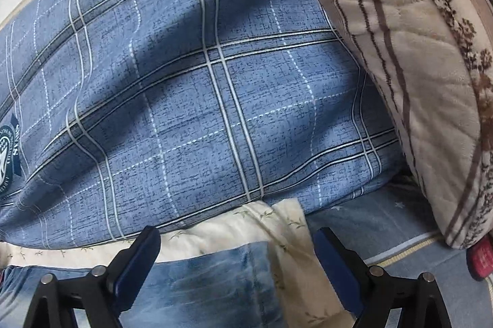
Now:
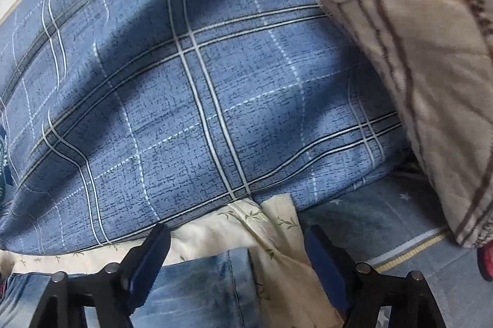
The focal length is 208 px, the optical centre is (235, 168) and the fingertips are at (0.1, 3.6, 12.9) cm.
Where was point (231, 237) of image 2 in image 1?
[248, 233]
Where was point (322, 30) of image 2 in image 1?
[335, 53]
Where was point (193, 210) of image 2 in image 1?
[212, 209]
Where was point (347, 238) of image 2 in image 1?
[350, 240]
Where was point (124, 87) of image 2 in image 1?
[152, 89]
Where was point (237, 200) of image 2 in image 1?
[251, 201]
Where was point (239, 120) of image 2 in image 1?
[261, 129]
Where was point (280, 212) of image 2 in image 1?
[289, 214]
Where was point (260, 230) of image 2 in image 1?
[274, 227]
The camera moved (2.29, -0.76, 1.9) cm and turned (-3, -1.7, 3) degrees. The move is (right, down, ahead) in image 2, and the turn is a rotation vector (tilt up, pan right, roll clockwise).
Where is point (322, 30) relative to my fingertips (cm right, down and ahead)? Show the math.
In image 1: (335, 53)
Lens distortion: too large to triangulate
Estimated depth ≈ 15.1 cm
Right of the camera ≈ 8.2 cm
Down from the camera ≈ -13.1 cm
Offset = (right, down, depth) − fingertips = (8.2, -13.1, 15.1) − (0.1, 3.6, 12.9) = (8.1, -16.7, 2.2) cm
Would closing now pinch that exact spot? no
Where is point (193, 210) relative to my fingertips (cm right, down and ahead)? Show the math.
In image 1: (212, 209)
Lens distortion: small
With the camera's turn undone = (212, 209) rotated by (3, 1.7, -3) degrees = (220, 199)
Shift in x = 220 − 193 = 27 px
Pixels from centre = 220 − 235 = -15 px
Depth = (focal length × move right − pixels from centre × move ahead) ÷ shift = (208 × 2.29 − (-15) × 1.9) ÷ 27 = (476.32 − (-28.5)) ÷ 27 = 504.82 ÷ 27 = 18.7 cm
Right of the camera ≈ -3.9 cm
Down from the camera ≈ 3.9 cm
Offset = (right, down, depth) − fingertips = (-3.9, 3.9, 18.7) − (0.1, 3.6, 12.9) = (-4.0, 0.3, 5.8) cm
Would closing now pinch that exact spot? no
